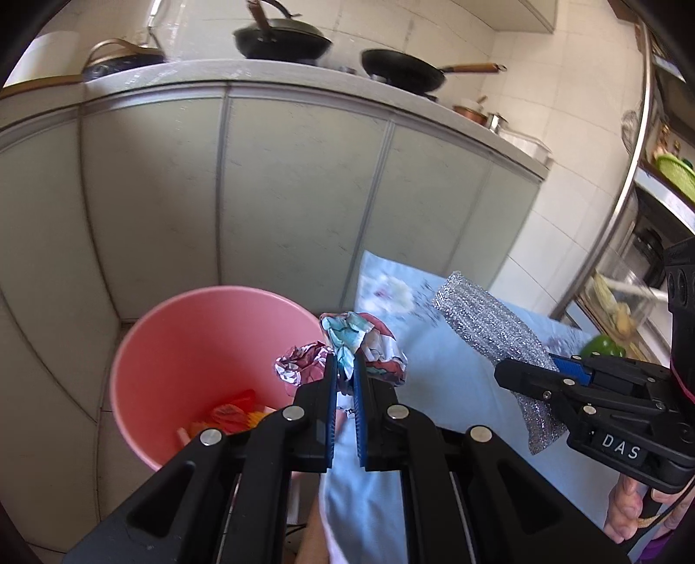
**For the log: distance between the spot at pixel <240, 472> and the spot at pixel <424, 82>? Measure in m.**
1.011

**Could you work out the distance between the spot at pixel <327, 464> and the spot at pixel <352, 337>? Measure in m.**
0.073

**Which one is farther, camera-wise: the spot at pixel <140, 441> or the spot at pixel <327, 464>?**
spot at pixel <140, 441>

**How far is the spot at pixel <173, 284> from where the picture was taken? Measure in m.**
0.659

**Tell me whether the spot at pixel <240, 472> is closer to the camera than the spot at pixel <424, 82>. Reply YES or NO.**
YES

**How far does the spot at pixel <406, 247> lie from the point of view of this shot? Measure in m.**
0.861

